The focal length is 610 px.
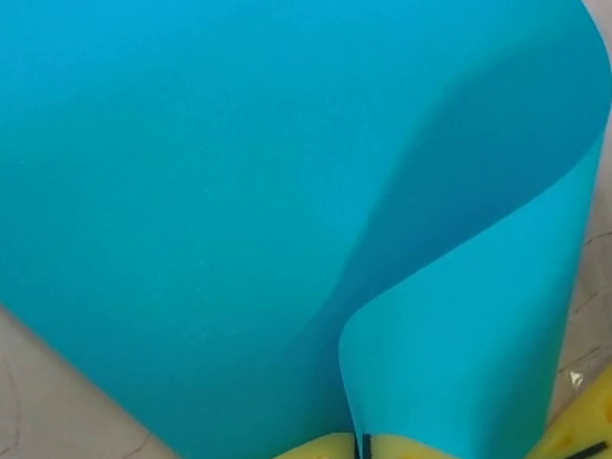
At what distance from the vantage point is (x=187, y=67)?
80mm

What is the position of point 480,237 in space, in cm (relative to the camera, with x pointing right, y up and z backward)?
(3.0, -0.1, -10.1)

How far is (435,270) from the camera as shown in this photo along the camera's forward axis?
0.097m

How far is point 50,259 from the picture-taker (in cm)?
7.4

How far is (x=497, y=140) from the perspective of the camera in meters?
0.103

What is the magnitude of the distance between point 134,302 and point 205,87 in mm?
29

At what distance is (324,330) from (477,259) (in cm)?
3.0

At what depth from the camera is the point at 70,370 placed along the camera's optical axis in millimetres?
76

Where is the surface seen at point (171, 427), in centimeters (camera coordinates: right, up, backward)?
(-1.8, -2.6, -8.1)

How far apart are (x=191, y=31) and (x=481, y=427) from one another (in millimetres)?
79

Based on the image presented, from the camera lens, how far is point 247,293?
8.4cm

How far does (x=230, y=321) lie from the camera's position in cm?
8.3

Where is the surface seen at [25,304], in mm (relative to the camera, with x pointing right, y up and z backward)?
(-32, -9, -73)

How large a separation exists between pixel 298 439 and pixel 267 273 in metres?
0.025

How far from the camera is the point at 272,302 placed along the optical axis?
0.281 feet

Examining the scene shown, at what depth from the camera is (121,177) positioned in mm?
77

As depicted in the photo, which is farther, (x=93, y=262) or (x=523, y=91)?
(x=523, y=91)

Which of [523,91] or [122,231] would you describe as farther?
[523,91]
